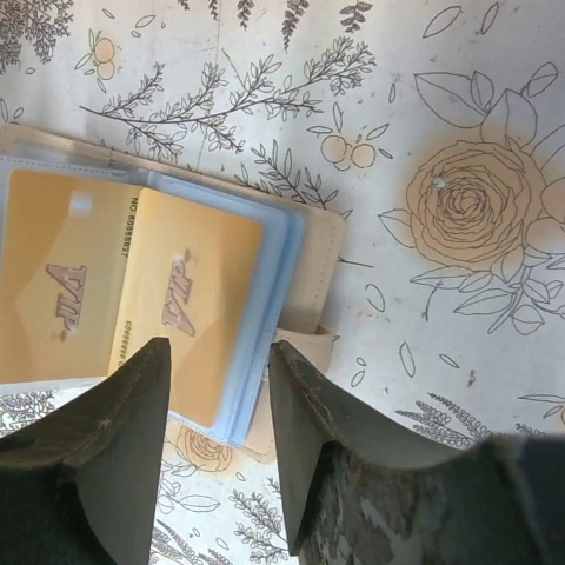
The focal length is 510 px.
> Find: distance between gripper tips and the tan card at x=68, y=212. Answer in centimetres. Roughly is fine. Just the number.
8
